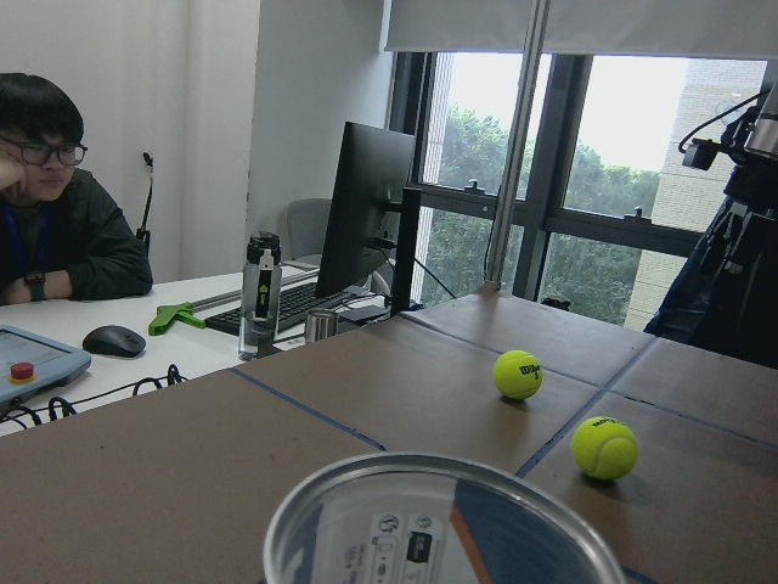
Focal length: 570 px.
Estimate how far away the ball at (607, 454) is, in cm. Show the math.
Actual size ≈ 6.4 cm
Endpoints: (595, 418), (615, 478)
Size in pixels = √((615 - 595)² + (478 - 418)²) = 63 px
Depth = focal length × actual size / size in pixels = 570 × 6.4 / 63 = 57.9 cm
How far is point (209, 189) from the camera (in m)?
2.43
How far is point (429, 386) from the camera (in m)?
0.79
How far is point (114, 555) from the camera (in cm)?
42.4
